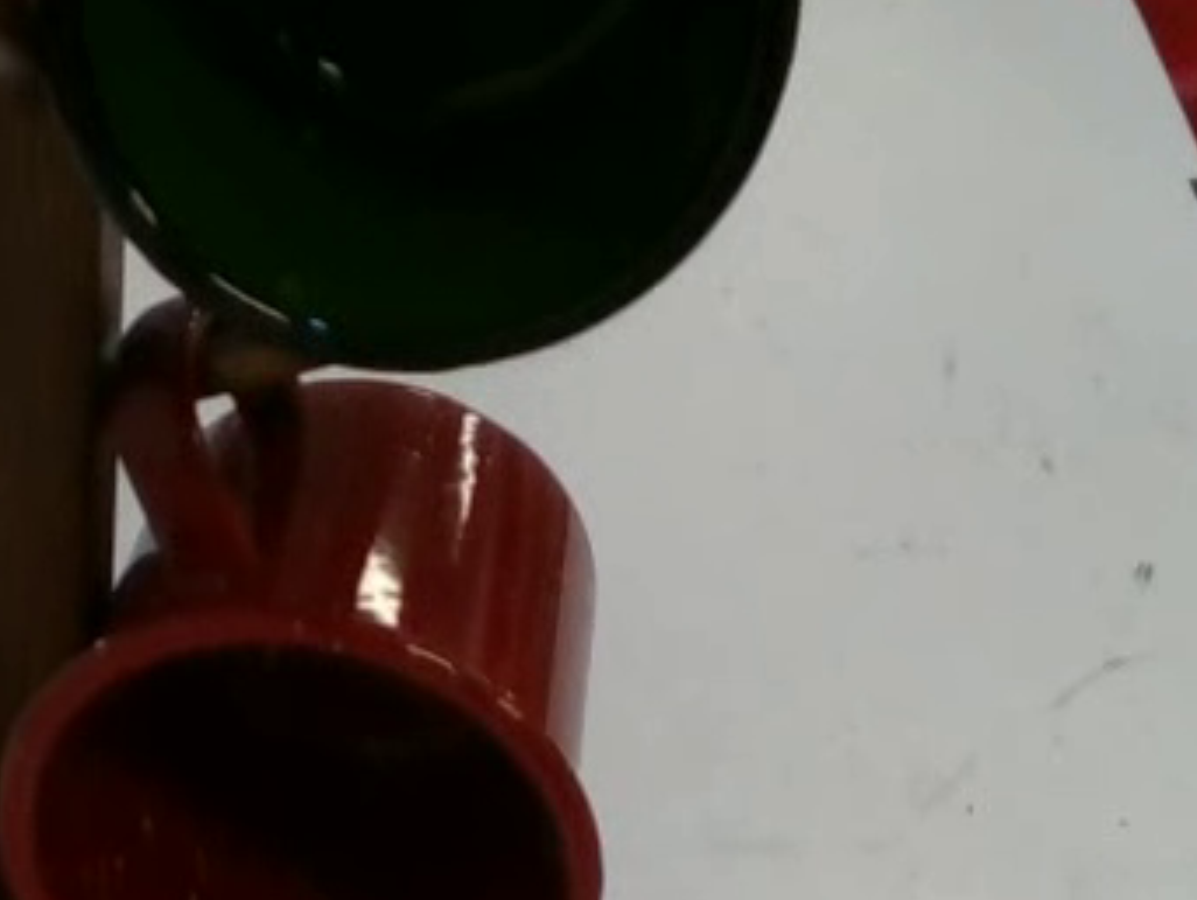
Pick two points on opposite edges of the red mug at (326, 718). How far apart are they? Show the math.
Actual size ≈ 7.8 cm
Edge pixels: (89, 651), (578, 789)
Apparent size = sqrt((578 - 89)^2 + (789 - 651)^2) = 508 px
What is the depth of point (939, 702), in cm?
51.7
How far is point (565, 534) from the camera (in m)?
0.373
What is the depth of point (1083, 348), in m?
0.638
